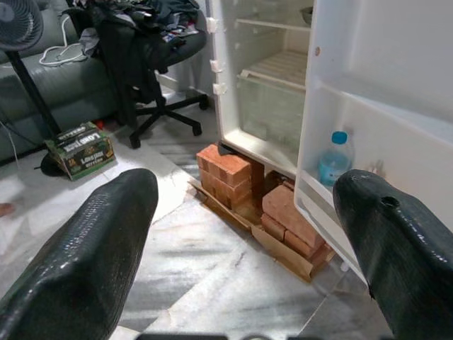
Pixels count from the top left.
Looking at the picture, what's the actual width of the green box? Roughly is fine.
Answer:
I'd say 0.23 m.
